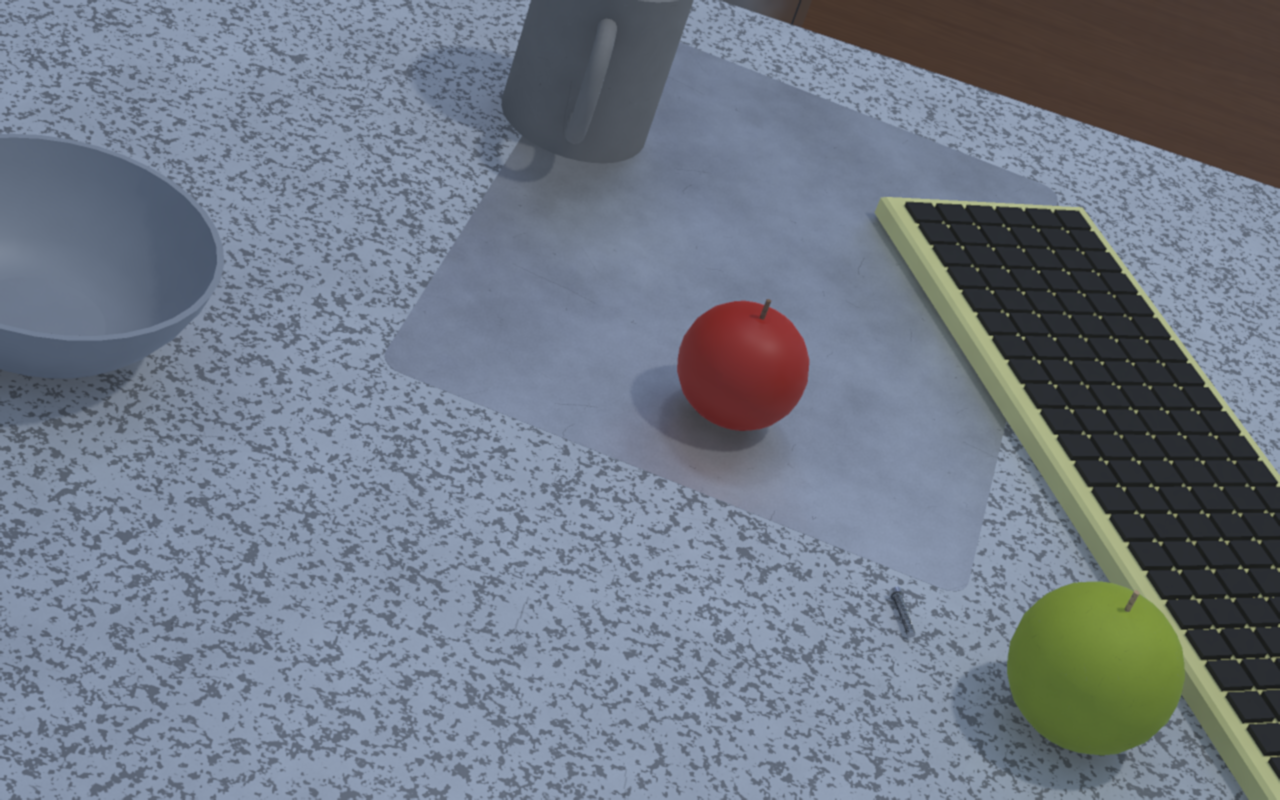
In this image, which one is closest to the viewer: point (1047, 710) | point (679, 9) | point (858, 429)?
point (1047, 710)

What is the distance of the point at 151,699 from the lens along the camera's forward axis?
36.67 inches

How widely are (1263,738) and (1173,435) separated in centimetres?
20.8

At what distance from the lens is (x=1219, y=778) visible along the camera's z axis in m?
1.071

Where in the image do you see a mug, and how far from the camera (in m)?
(592,74), 1.243 m

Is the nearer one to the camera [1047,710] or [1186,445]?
[1047,710]

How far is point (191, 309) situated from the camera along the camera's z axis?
1038 mm

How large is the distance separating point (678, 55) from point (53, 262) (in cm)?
44.9

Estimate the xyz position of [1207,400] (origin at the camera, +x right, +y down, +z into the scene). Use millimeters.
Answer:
(288, 0, 1273)

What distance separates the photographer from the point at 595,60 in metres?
1.243

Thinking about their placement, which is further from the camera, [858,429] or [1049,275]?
[1049,275]

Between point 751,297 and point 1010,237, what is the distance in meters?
0.170

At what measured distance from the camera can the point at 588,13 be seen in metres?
1.263

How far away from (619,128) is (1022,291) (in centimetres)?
22.7

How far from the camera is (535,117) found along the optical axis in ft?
4.283

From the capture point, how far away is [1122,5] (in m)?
3.482

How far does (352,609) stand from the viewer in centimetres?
100.0

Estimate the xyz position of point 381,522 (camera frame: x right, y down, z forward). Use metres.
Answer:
(-0.108, 0.051, 1.046)
